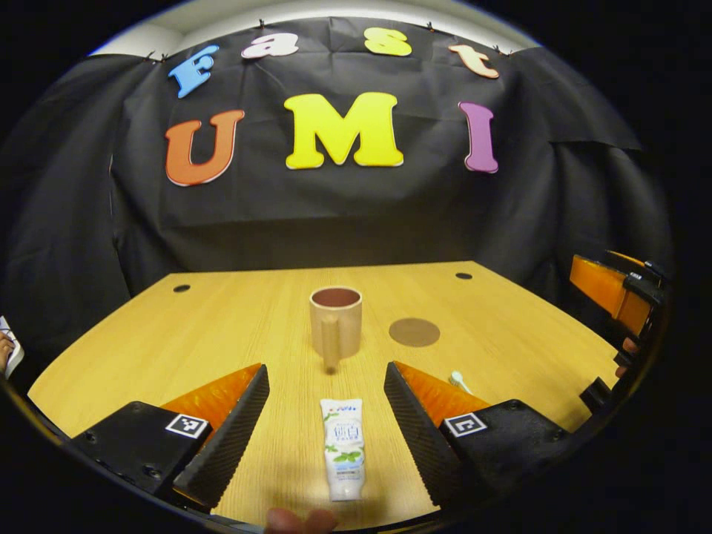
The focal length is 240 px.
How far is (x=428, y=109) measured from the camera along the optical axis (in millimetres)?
611

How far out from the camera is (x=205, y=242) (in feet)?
2.219

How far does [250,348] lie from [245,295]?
0.761ft

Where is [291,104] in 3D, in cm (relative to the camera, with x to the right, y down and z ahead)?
(-18.0, -58.0, 55.4)

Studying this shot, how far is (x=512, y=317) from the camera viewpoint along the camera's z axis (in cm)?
43.0

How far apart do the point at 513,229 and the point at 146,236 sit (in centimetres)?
130.6

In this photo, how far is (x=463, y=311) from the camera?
46.7cm

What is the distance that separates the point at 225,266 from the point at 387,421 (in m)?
0.726

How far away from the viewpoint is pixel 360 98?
1.885 ft

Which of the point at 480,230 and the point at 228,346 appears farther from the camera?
the point at 480,230

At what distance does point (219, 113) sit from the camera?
523 millimetres

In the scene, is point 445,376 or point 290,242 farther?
point 290,242

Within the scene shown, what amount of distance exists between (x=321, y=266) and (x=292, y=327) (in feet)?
1.241

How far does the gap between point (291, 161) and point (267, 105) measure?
0.816 ft

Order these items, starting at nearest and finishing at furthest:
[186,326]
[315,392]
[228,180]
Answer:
[315,392], [186,326], [228,180]

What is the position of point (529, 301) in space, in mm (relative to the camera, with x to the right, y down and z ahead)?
(460, 97, 497)

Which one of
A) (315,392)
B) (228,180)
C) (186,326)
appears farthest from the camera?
(228,180)

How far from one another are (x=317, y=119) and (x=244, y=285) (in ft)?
1.989

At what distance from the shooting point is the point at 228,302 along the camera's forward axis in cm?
48.5

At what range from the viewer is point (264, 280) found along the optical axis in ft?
2.072

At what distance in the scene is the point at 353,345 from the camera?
0.329m

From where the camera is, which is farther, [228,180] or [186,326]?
[228,180]

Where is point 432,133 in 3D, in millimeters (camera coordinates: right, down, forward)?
(269, -504, 646)
